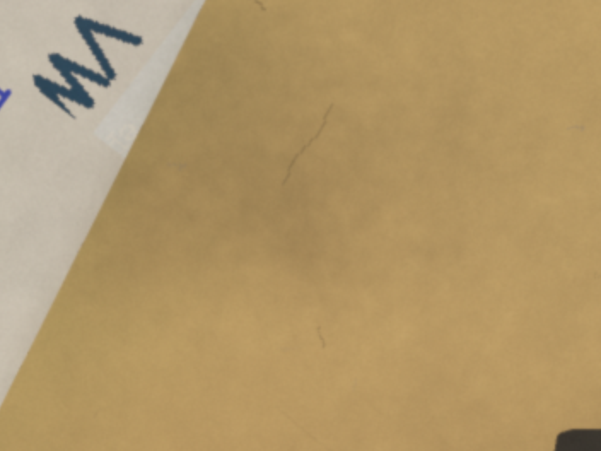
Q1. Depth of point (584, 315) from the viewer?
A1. roughly 17.2cm

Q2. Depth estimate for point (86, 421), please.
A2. roughly 16.4cm

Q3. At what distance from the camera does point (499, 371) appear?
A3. roughly 17.4cm

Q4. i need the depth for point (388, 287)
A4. roughly 16.4cm

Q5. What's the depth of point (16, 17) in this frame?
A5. roughly 13.7cm

